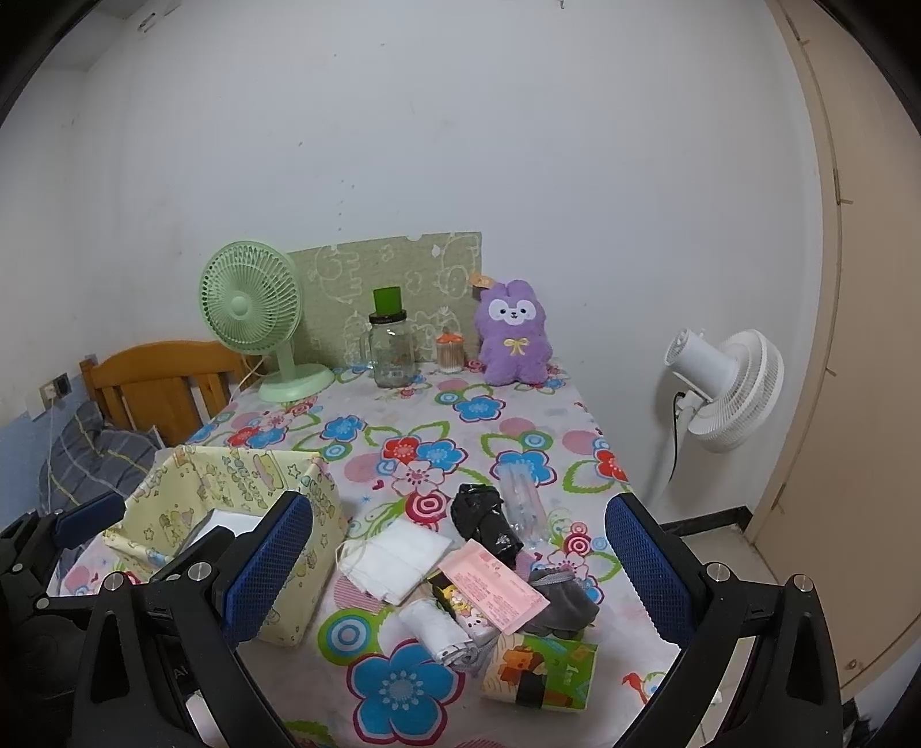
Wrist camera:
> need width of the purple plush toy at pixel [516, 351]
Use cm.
12.2 cm.
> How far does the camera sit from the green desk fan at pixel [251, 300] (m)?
0.520 m.
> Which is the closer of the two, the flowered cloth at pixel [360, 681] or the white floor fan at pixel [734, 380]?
The flowered cloth.
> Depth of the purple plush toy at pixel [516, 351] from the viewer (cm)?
63.8 cm.
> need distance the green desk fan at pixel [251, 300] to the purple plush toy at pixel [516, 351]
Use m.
0.483 m.
